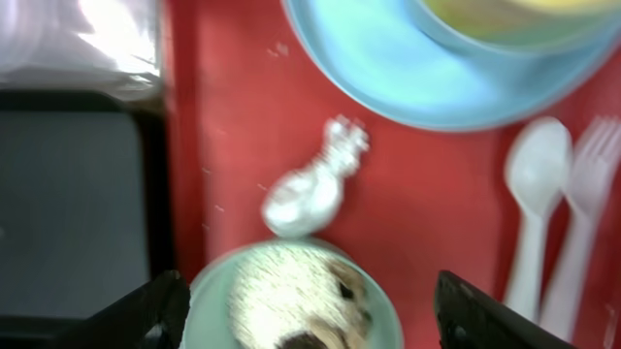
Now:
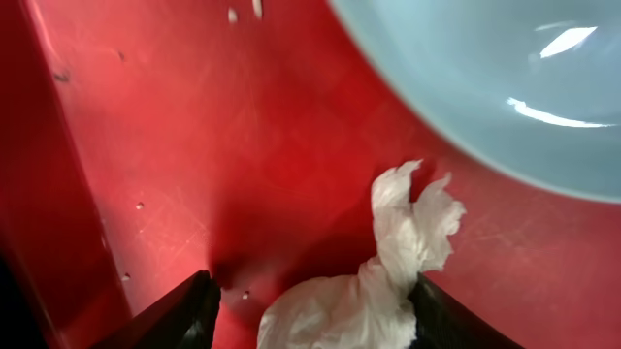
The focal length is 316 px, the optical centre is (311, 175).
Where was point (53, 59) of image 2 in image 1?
[204, 64]
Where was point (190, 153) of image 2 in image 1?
[250, 107]
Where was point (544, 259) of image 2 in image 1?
[427, 183]
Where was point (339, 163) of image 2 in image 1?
[316, 117]
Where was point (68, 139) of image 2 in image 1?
[200, 97]
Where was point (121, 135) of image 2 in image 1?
[223, 97]
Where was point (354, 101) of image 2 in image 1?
[323, 88]
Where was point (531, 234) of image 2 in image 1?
[416, 165]
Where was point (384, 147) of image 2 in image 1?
[337, 111]
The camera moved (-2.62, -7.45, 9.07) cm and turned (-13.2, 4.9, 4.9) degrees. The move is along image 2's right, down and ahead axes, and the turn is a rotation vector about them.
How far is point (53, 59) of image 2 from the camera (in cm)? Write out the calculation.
Match in image 1: (204, 64)
Lens distortion: small
Corrected for the turn = (204, 64) rotated by (13.2, -4.9, -4.9) degrees = (144, -20)
Shift in x = 144 − 53 = 91 px
Pixels from centre = 144 − 311 = -167 px
Depth = (focal length × move right − pixels from centre × move ahead) / shift = (316 × (-2.62) − (-167) × 9.07) / 91 = (-827.92 − (-1514.69)) / 91 = 686.77 / 91 = 7.5 cm
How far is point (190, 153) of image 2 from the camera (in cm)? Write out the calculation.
Match in image 1: (250, 107)
Lens distortion: small
Corrected for the turn = (250, 107) rotated by (13.2, -4.9, -4.9) degrees = (206, 30)
Shift in y = 30 − 153 = -123 px
Pixels from centre = 30 − 175 = -145 px
Depth = (focal length × move down − pixels from centre × move ahead) / shift = (316 × (-7.45) − (-145) × 9.07) / (-123) = (-2354.2 − (-1315.15)) / (-123) = -1039.05 / (-123) = 8.4 cm
